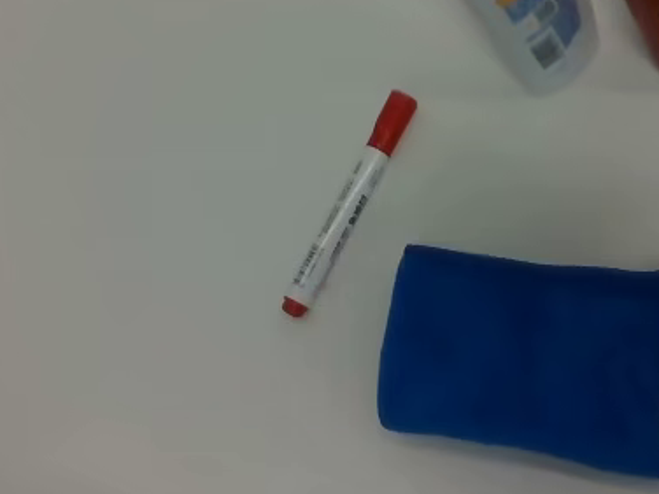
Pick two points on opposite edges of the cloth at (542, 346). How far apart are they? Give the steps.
Physical span: about 10.0 cm
Opposite edges: (534, 451), (549, 266)
Span in pixels = sqrt((549 - 534)^2 + (451 - 266)^2) = 186 px
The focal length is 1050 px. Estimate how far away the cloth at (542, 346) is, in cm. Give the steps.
Distance from the camera = focal length * physical span / span in pixels = 1050 * 10.0 / 186 = 56.5 cm
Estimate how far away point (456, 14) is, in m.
0.74
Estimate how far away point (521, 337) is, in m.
0.55
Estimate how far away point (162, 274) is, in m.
0.74
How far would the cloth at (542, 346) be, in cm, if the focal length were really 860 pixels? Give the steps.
Distance from the camera = focal length * physical span / span in pixels = 860 * 10.0 / 186 = 46.2 cm
